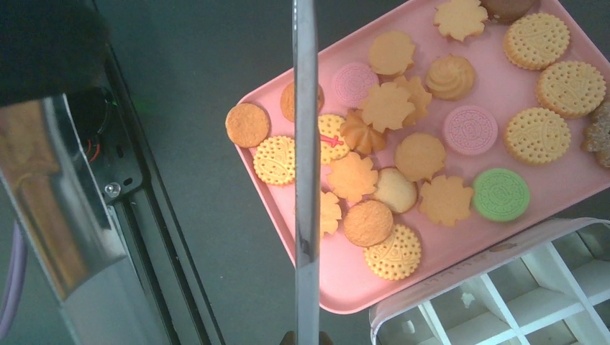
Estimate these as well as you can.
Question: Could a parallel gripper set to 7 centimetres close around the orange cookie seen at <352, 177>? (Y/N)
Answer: Y

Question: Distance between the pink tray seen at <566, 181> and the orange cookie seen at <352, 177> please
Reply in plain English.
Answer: The estimated distance from the orange cookie seen at <352, 177> to the pink tray seen at <566, 181> is 17.2 centimetres.

